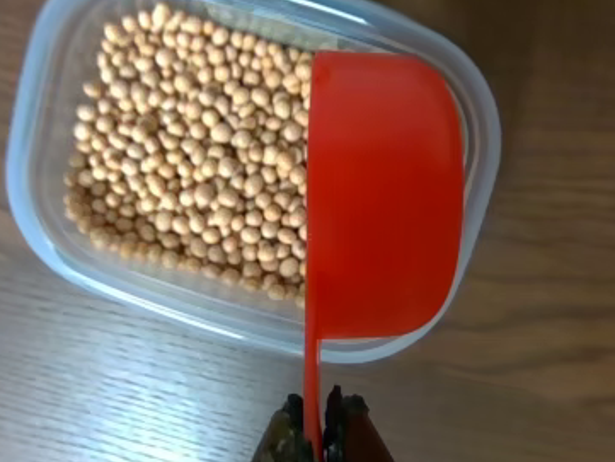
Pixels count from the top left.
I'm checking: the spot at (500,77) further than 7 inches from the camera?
yes

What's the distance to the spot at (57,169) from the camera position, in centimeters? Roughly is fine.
Somewhere near 20 centimeters.

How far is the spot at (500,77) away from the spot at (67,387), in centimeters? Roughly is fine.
I'd say 26 centimeters.

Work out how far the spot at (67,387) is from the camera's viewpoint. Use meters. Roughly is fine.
Looks like 0.28 meters.

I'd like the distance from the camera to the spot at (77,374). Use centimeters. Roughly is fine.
It's roughly 28 centimeters from the lens.

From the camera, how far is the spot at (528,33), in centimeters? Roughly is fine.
Close to 24 centimeters.

